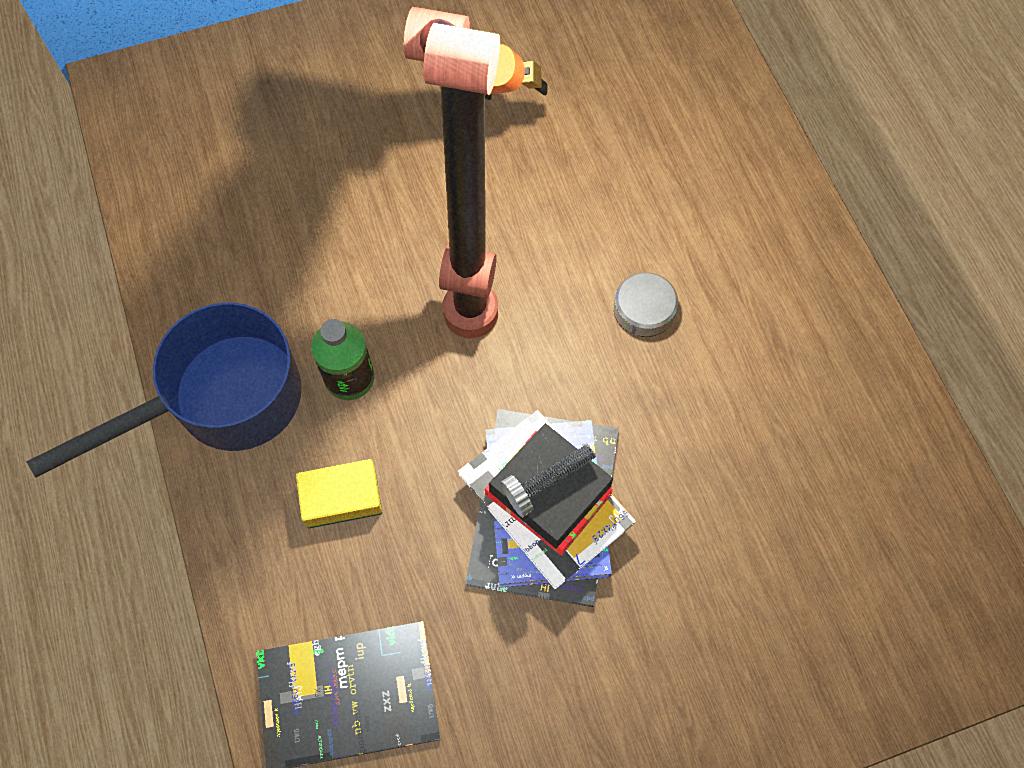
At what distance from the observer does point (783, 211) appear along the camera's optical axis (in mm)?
1519

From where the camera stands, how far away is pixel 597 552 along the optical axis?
4.214 feet

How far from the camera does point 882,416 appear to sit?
1.40 m

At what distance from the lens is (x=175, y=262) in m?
1.48

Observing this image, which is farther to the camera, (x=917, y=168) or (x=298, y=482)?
(x=917, y=168)

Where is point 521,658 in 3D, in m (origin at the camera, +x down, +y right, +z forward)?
(0.330, 0.011, 1.278)

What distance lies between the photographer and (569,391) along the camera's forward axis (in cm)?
141.1

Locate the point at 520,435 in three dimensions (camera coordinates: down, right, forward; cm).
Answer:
(6.5, 1.1, 134.2)

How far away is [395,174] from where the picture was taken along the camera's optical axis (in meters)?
1.54

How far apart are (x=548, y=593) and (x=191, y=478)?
48.0cm

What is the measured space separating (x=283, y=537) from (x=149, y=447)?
3.631 feet

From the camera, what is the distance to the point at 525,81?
135.4cm

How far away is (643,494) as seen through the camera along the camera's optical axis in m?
1.36

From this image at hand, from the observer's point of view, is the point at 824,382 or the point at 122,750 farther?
the point at 122,750

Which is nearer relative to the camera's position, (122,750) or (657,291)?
(657,291)

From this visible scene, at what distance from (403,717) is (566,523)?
29.7 cm

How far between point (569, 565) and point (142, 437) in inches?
53.98
